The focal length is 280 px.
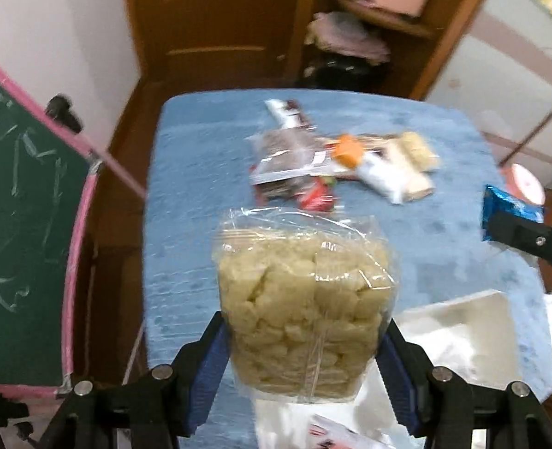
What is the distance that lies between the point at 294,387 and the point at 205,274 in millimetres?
241

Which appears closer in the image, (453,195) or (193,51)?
(453,195)

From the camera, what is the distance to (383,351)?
0.306ft

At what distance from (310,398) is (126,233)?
1119 millimetres

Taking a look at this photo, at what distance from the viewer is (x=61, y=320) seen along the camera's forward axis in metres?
0.40

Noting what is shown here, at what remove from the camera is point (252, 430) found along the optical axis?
0.844 ft

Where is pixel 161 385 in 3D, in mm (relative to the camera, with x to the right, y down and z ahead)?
(-35, 46, 69)

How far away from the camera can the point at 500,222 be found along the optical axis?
12.3 centimetres

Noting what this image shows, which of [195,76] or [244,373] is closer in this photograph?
[244,373]

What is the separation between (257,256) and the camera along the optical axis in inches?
4.06

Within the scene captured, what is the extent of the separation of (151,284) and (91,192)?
0.35m

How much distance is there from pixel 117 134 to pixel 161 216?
1120mm

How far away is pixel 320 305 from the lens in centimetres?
9.6

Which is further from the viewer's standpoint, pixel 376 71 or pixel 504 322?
pixel 376 71

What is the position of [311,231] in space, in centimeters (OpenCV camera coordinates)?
(1.3, 0.3, 10.4)

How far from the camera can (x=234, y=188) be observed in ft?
1.26

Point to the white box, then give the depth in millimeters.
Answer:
[462,321], 324 millimeters

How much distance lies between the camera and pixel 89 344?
2.741ft
